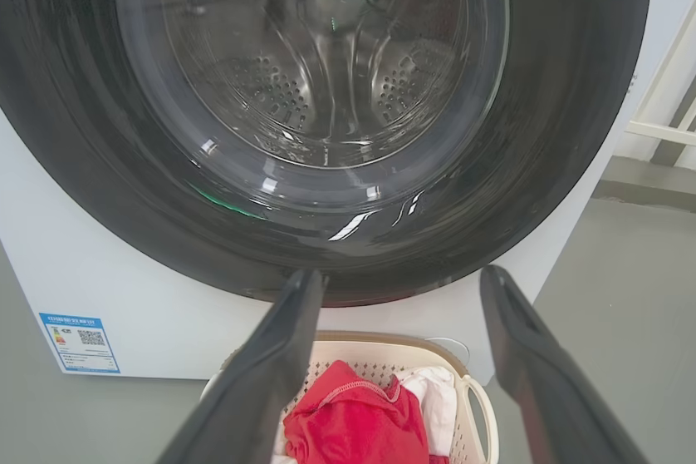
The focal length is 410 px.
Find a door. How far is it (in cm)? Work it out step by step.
Pixel: (573, 88)
Opposite edges: (6, 114), (615, 114)
Apparent span = 615 - 6 = 609 px
Real span: about 47.8 cm
Depth = focal length * real span / apparent span = 410 * 47.8 / 609 = 32.2 cm
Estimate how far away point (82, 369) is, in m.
0.53
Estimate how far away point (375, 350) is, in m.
0.52
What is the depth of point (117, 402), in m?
0.53
